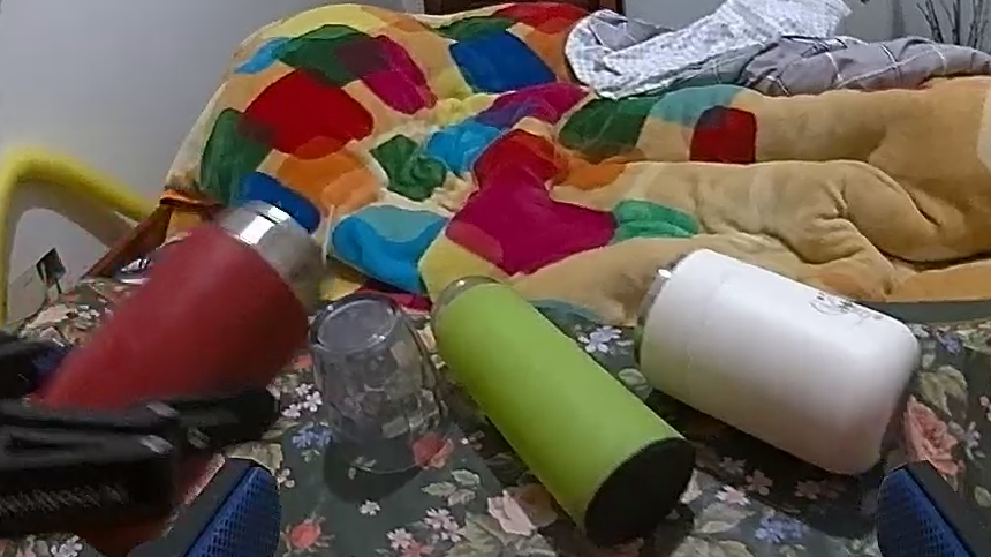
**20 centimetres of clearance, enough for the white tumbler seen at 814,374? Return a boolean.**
True

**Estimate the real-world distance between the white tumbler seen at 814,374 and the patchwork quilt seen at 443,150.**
71.8 centimetres

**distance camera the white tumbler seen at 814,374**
31.8 centimetres

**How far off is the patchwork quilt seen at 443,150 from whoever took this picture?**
94.3 centimetres

